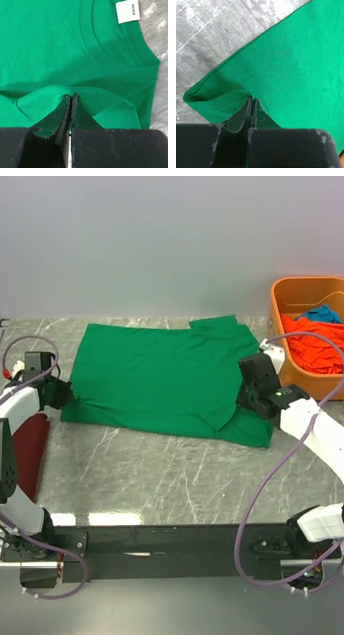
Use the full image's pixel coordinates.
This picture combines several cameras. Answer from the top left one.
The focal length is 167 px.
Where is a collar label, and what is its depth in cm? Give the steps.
Location: (128, 10)
Opposite edges: (117, 13), (139, 9)
Size in pixels = sqrt((139 - 117)**2 + (13 - 9)**2) = 22 px
Actual size ~ 3.1 cm
Depth = focal length * actual size / size in pixels = 167 * 3.1 / 22 = 23.5 cm
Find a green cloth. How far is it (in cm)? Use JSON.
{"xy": [24, 33], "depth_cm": 28.0}
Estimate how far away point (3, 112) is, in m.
0.29
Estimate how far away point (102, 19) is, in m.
0.26
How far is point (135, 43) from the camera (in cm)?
25.2
